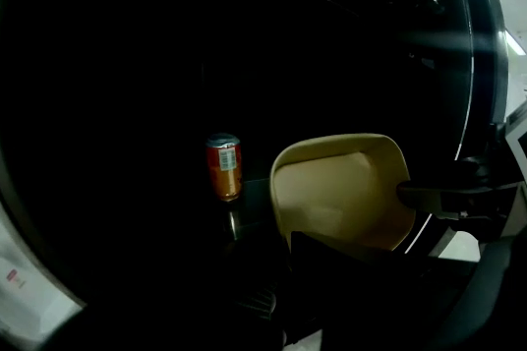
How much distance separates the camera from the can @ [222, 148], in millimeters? Roughly 225 mm.
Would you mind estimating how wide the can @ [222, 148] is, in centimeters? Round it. Best guess: 5 cm.
